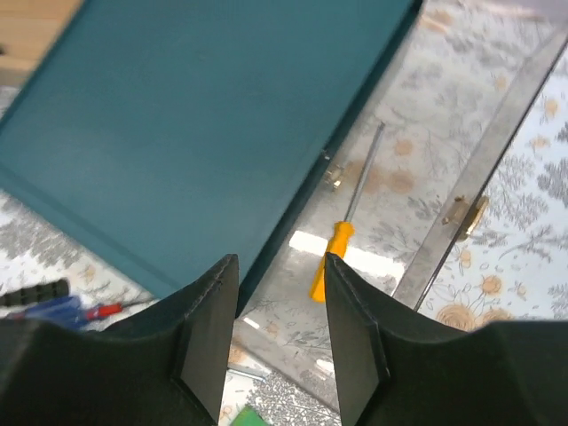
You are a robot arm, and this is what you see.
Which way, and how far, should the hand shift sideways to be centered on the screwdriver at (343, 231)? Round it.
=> right: 6 cm
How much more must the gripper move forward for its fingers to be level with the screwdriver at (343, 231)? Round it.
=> 15 cm
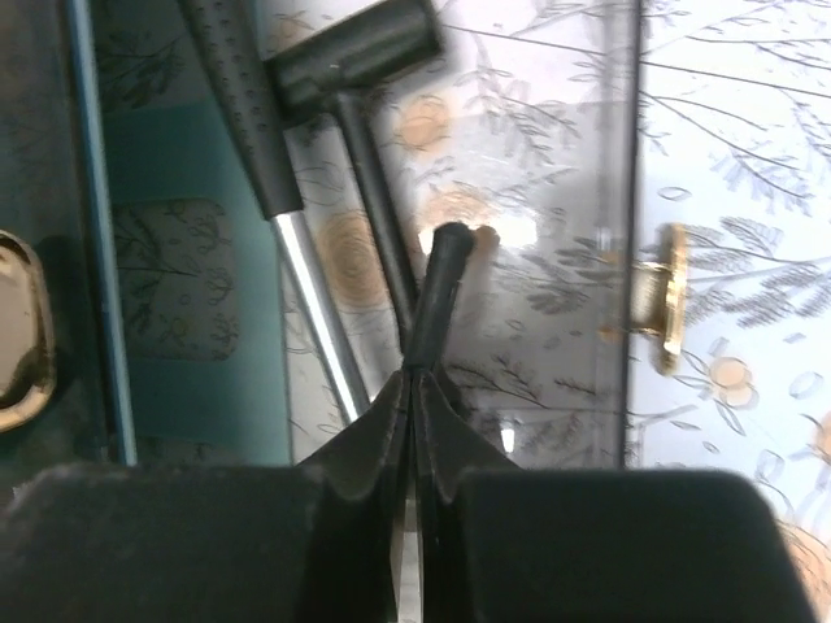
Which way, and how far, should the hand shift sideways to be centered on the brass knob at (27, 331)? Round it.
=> left: 8 cm
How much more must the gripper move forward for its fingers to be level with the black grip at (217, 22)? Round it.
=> 8 cm
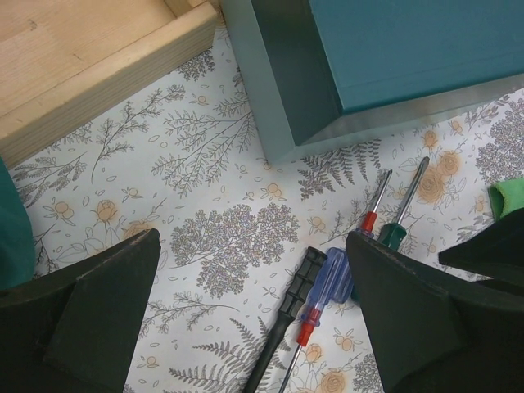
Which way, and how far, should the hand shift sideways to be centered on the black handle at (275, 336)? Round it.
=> right: 2 cm
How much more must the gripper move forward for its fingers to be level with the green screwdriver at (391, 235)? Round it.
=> 11 cm
